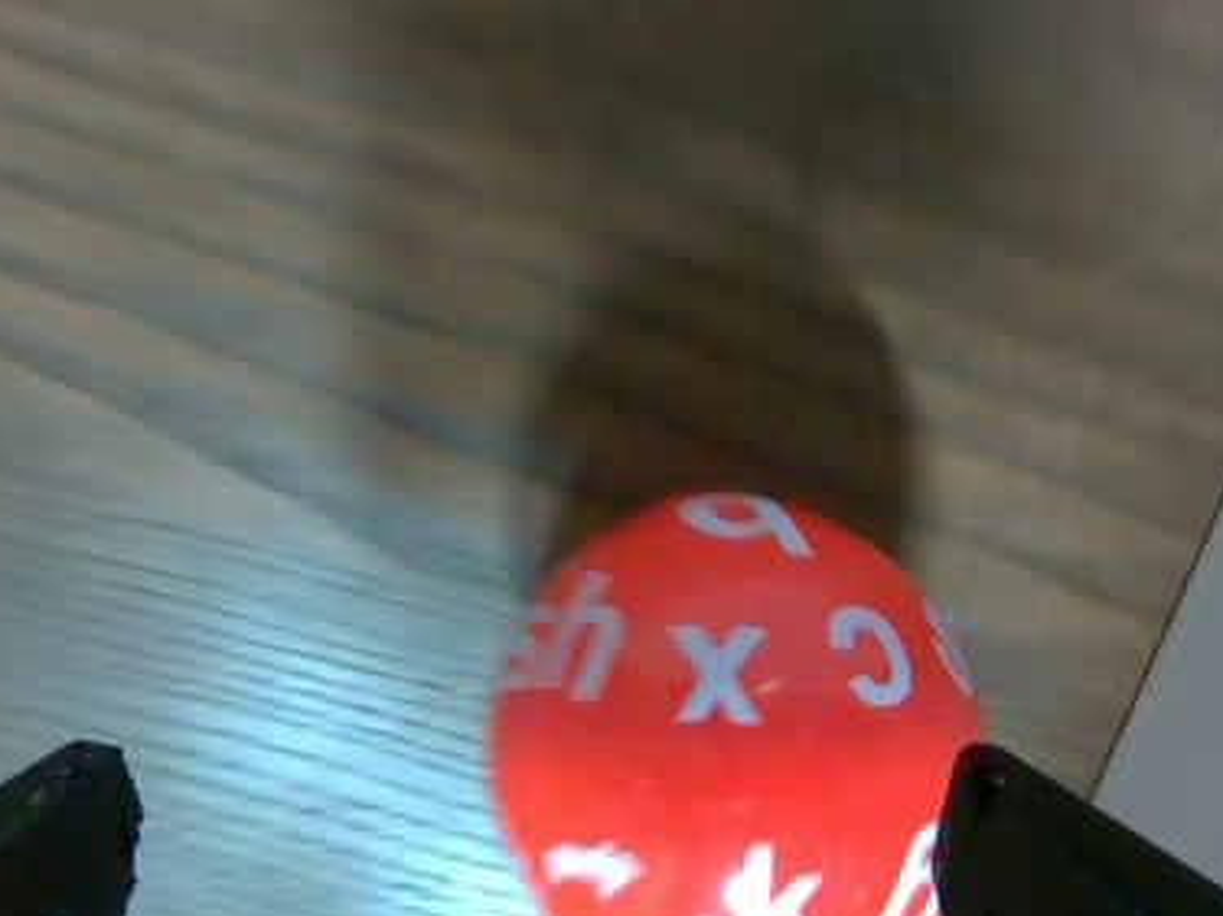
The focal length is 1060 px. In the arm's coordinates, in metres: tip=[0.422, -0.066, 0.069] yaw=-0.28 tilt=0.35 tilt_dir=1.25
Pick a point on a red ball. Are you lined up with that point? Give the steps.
Red ball: pixel (738, 715)
Going straight down, the gripper lands at: (507, 683)
Error right in the picture ~ 0.024 m
Error up in the picture ~ 0.002 m
Picture right, in the arm's axes = (cos(yaw), sin(yaw)) = (cos(-0.28), sin(-0.28)) = (0.961, -0.276)
Picture up, in the arm's axes = (-sin(yaw), cos(yaw)) = (0.276, 0.961)
Move = error right * picture right + error up * picture up = 0.024 * (0.961, -0.276) + 0.002 * (0.276, 0.961) = (0.024, -0.005) m
New position = tip + move = (0.422, -0.066) + (0.024, -0.005) = (0.446, -0.071) m
Length of the move = sqrt(0.024**2 + (-0.005)**2) = 0.025 m
Lined up (within 0.02 m)? 0.025 >= 0.02, so no
